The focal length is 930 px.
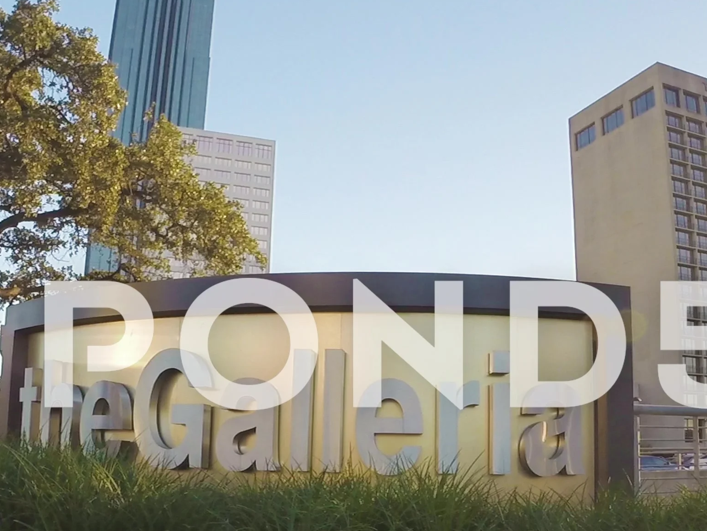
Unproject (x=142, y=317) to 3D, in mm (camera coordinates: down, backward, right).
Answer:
(569, -9908, -2204)

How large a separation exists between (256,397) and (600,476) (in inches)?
136

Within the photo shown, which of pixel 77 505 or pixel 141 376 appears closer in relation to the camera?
pixel 77 505

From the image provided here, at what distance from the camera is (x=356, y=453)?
8.56 m

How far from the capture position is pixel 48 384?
35.1ft

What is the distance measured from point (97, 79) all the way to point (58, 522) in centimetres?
1458

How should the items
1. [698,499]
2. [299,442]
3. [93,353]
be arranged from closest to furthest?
1. [698,499]
2. [299,442]
3. [93,353]

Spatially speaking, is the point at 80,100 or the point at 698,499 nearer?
the point at 698,499

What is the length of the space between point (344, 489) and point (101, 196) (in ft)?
44.5

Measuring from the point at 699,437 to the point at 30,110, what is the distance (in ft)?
43.9

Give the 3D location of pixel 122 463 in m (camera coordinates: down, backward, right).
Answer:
(1.19, -5.56, -1.37)

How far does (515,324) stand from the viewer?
9027mm

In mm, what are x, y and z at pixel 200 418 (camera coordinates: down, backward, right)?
(1494, -8988, -1468)

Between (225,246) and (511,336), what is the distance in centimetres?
1098

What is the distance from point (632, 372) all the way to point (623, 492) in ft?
9.21

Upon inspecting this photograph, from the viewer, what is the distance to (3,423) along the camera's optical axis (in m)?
11.5

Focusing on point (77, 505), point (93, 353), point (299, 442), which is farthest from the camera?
point (93, 353)

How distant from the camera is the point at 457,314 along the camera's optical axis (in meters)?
8.93

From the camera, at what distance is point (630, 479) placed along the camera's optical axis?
830 centimetres

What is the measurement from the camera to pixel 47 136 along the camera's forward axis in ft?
56.5

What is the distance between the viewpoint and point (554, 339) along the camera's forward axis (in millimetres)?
9141

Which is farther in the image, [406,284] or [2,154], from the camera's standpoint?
[2,154]

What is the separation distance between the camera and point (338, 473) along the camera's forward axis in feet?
19.1
